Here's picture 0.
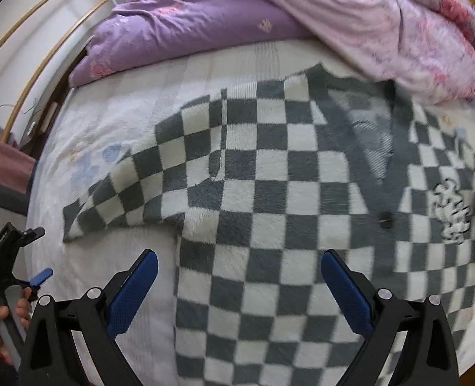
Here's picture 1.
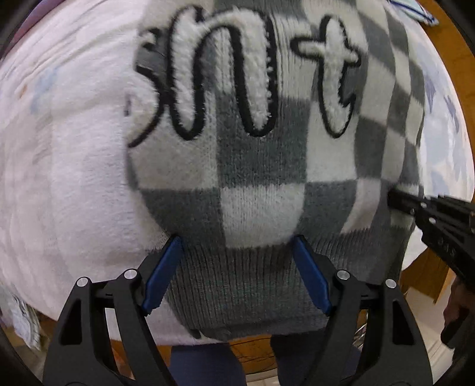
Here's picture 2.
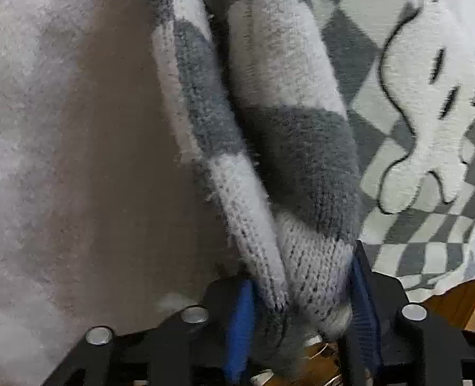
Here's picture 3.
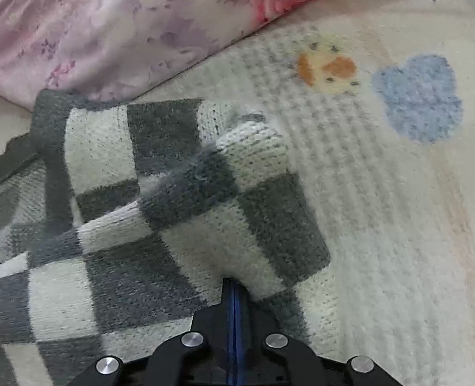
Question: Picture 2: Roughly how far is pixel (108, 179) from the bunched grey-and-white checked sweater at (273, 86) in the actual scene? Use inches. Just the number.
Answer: 4.9

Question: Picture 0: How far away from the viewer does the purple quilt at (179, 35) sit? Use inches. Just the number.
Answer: 15.4

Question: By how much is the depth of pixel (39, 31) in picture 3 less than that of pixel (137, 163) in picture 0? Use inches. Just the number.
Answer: 5.8

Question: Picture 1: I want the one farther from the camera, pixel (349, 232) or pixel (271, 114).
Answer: pixel (349, 232)

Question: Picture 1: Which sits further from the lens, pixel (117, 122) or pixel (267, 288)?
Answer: pixel (267, 288)

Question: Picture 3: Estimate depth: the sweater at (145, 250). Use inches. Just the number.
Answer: 4.8

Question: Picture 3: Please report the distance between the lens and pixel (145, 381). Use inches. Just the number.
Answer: 2.2

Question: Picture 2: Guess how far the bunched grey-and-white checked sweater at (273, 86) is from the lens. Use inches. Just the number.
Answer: 4.0

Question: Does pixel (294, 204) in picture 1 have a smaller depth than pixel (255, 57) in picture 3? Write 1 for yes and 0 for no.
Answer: 1

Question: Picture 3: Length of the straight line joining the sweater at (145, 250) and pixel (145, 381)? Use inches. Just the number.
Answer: 2.8

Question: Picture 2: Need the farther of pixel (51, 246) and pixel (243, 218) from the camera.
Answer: pixel (51, 246)

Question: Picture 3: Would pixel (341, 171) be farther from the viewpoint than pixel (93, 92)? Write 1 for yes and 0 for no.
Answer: 0

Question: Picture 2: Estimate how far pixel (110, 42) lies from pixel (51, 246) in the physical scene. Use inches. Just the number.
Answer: 5.0

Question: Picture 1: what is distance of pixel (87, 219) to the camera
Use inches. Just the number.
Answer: 4.7

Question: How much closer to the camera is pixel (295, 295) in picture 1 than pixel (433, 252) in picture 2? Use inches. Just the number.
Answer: 9.2

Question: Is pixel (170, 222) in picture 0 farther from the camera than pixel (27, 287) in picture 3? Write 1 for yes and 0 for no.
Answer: 1

